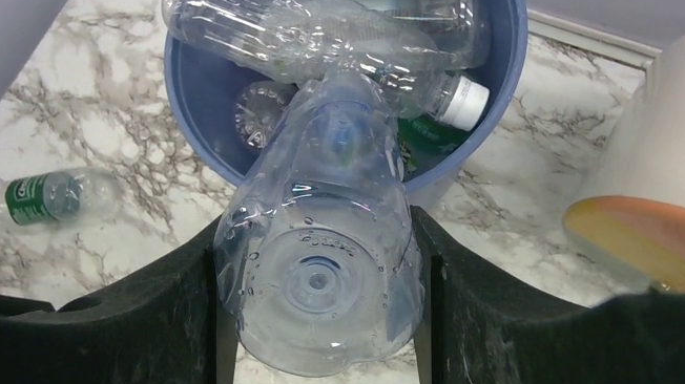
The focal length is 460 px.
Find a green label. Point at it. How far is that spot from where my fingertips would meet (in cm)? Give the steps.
Where the fingertips would meet: pixel (325, 212), depth ≈ 14.9 cm
Green label: pixel (26, 205), depth ≈ 56.1 cm
Ahead = object depth − fingertip depth = 56.1 − 14.9 = 41.2 cm
Right of the fingertips ≈ -39.1 cm
Down from the fingertips ≈ 4.2 cm
Straight-line distance = √(ahead² + right² + down²) = √(41.2² + (-39.1)² + 4.2²) = 57.0 cm
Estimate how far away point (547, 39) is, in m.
0.57
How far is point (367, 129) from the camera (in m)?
0.14
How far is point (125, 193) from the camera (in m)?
0.61
